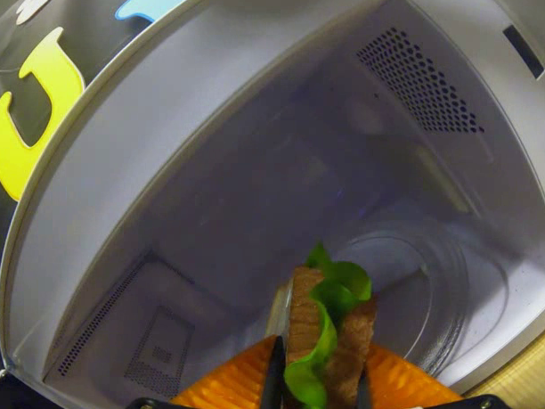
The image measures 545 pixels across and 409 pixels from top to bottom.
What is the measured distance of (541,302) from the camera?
0.289 feet

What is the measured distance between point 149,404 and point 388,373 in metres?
0.086

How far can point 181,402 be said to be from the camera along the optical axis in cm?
7.1

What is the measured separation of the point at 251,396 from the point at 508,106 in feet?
0.469

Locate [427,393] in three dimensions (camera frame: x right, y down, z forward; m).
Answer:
(0.051, 0.074, 0.067)

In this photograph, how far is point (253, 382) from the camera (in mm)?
86

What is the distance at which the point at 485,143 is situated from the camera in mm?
91

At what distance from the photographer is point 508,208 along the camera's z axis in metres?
0.105

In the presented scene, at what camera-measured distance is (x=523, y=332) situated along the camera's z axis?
0.088m

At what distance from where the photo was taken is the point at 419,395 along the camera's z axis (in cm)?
6.7

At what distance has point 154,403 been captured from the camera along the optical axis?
2.41 inches

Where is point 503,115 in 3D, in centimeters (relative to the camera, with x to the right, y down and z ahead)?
(7.7, -3.7, 7.0)

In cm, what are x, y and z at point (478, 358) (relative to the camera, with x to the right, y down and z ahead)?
(10.1, 8.9, 9.7)

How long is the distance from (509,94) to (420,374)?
12.0cm

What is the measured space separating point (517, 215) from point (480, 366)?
90mm

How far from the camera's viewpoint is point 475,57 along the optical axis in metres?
0.063
